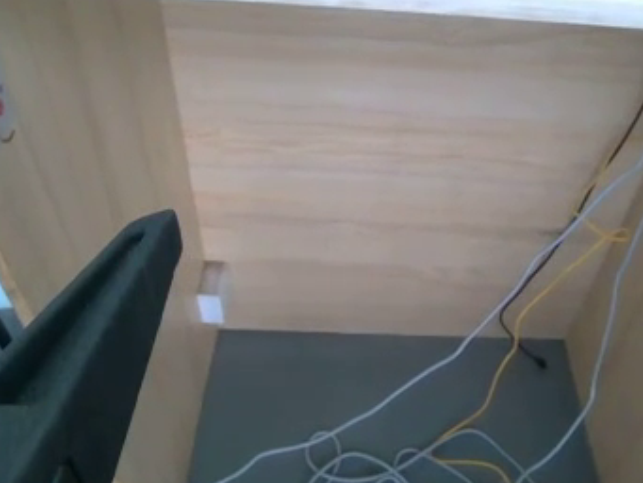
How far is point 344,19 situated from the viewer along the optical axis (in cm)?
84.7

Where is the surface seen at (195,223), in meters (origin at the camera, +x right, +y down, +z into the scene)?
(-0.210, -0.029, 1.093)

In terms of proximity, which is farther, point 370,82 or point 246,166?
point 246,166

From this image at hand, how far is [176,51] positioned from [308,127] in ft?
0.701

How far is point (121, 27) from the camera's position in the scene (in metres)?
0.676

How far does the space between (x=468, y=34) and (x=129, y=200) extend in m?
0.494

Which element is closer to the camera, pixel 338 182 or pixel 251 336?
pixel 338 182

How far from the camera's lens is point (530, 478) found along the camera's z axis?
1.122 m

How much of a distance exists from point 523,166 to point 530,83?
0.152m

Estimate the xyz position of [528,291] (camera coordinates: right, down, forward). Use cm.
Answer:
(41.1, 10.0, 120.8)

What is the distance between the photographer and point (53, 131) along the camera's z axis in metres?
0.485

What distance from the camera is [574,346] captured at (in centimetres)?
125.5

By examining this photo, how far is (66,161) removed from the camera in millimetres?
511

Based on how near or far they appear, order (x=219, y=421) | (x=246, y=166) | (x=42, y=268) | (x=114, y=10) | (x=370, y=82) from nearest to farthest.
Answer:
(x=42, y=268) < (x=114, y=10) < (x=370, y=82) < (x=246, y=166) < (x=219, y=421)

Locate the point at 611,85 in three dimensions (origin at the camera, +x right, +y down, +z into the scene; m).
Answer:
(0.423, -0.225, 0.883)

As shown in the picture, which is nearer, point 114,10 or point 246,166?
point 114,10

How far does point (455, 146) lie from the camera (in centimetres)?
97.4

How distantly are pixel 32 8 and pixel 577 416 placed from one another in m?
1.137

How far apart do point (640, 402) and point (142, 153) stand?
84.9cm

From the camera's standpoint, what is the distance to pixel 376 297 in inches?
49.04

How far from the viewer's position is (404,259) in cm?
116.3

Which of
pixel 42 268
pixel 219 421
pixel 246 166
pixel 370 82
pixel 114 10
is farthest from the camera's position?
pixel 219 421

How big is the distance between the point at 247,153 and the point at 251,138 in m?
0.029
